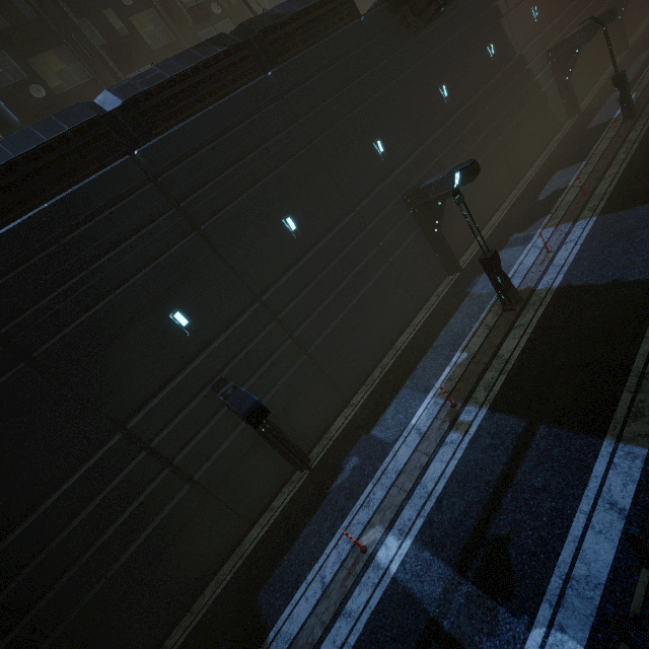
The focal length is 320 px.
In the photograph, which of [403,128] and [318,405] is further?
[403,128]

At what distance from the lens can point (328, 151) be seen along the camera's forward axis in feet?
44.1

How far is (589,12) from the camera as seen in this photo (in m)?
25.3

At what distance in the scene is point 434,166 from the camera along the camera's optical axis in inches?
655

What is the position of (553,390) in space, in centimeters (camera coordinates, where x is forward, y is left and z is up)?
(884, -623, -181)

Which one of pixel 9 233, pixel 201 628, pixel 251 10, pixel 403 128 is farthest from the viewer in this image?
pixel 251 10

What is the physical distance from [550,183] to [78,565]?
26154mm

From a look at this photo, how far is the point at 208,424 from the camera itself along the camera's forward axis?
36.8ft

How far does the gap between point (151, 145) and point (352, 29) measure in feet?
34.3

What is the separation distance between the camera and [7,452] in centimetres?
870

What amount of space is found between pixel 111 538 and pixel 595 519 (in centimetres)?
1244

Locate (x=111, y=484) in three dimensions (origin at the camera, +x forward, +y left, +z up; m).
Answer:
(9.78, 6.43, -4.81)

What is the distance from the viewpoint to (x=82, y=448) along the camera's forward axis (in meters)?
9.53

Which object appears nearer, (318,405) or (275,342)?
(275,342)

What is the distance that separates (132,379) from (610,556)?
1221 cm

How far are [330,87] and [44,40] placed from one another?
666 inches

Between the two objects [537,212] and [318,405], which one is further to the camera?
[537,212]

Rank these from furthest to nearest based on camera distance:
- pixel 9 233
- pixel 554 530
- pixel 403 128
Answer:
pixel 403 128, pixel 9 233, pixel 554 530

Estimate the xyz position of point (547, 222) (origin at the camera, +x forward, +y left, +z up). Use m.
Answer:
(15.29, -10.49, 4.80)

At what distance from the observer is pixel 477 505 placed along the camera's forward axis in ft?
25.7

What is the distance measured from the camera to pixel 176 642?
1023cm

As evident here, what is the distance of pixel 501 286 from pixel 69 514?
15.4m

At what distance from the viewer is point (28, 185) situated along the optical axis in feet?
29.7
